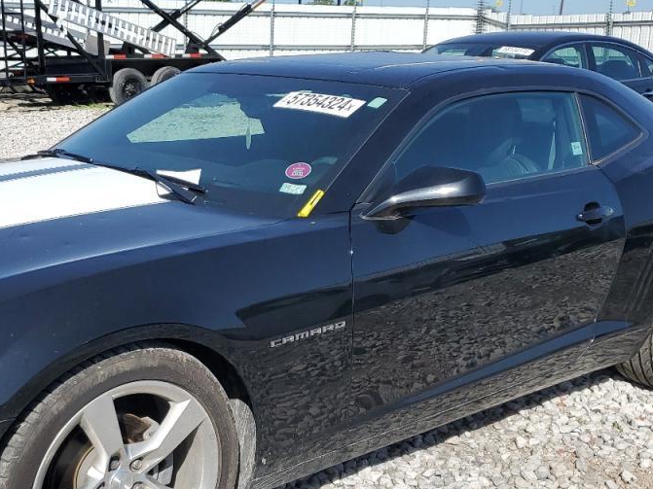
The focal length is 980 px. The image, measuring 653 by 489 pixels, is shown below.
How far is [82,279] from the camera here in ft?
8.28

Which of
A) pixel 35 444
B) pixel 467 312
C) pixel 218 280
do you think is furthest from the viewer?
pixel 467 312

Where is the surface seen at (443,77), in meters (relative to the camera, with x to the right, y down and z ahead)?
(0.42, -0.60, 3.71)

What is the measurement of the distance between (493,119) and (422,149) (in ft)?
1.51

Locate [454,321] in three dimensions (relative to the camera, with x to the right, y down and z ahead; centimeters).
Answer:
(44, 27, 347)

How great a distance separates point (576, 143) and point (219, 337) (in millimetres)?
2030

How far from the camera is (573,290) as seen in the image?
3.95 metres

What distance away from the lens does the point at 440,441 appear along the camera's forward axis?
4127 millimetres

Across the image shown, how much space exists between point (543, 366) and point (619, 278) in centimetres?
53

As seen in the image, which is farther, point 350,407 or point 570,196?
point 570,196

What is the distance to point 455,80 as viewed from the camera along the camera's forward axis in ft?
12.2

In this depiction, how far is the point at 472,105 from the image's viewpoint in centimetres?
375

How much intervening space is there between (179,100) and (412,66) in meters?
0.94

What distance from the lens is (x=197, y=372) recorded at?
2714 mm

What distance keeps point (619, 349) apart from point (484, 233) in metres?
1.20

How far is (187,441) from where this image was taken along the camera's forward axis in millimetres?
2818

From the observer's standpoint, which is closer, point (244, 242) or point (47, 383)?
point (47, 383)

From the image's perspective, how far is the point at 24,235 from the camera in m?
2.77

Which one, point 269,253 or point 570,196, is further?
point 570,196

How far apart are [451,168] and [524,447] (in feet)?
4.67

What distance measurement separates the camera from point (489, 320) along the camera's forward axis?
11.9ft

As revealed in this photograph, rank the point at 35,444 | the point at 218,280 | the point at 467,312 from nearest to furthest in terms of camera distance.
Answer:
1. the point at 35,444
2. the point at 218,280
3. the point at 467,312

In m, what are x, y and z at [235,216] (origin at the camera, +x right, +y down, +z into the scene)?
(-0.29, -0.09, 3.10)
